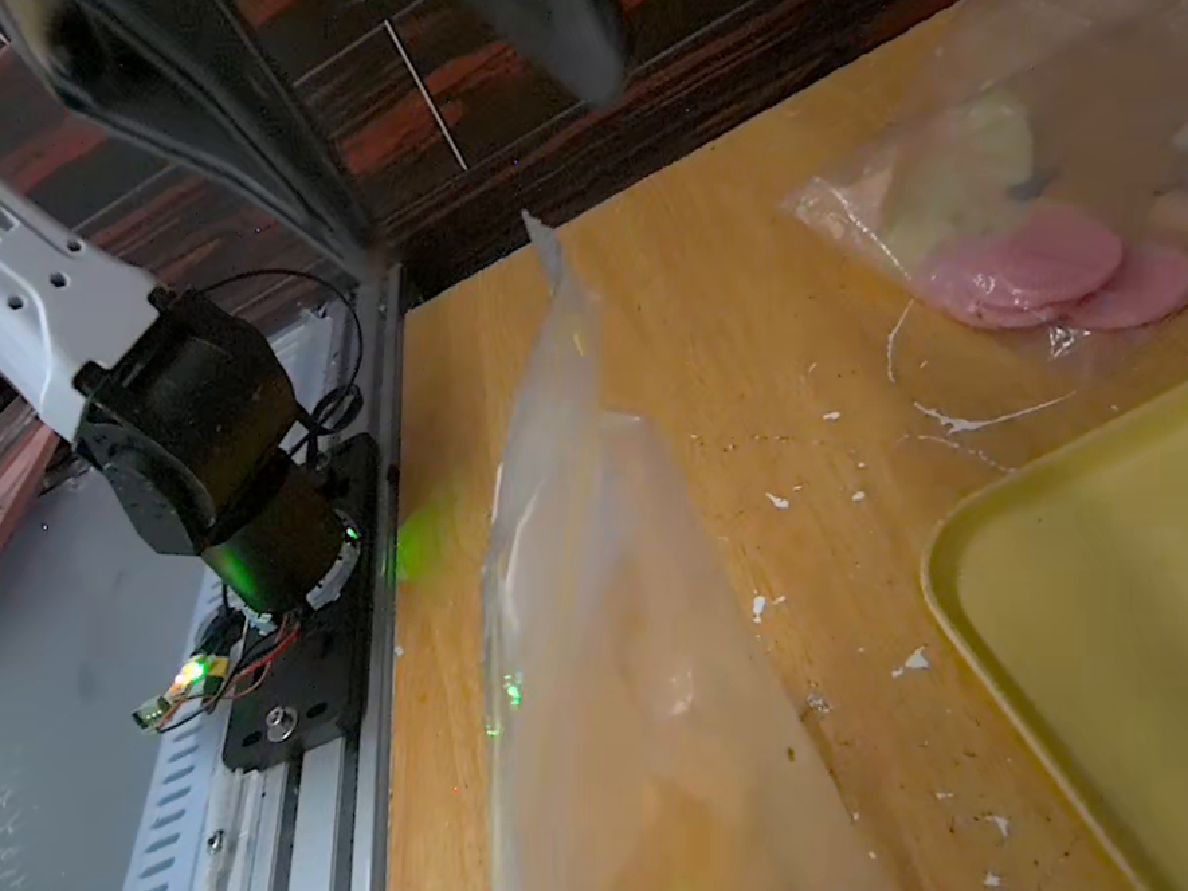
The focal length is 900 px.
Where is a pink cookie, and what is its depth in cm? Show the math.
Location: (1148, 291)
Edges: (1099, 329), (1182, 251)
Size in pixels = √((1182 - 1099)² + (329 - 251)²) = 114 px
Physical size ≈ 4.4 cm
Distance from the camera = focal length × physical size / size in pixels = 900 × 4.4 / 114 = 34.7 cm
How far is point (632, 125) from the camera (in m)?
0.66
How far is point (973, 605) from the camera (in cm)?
28.6
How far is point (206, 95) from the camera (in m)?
0.14
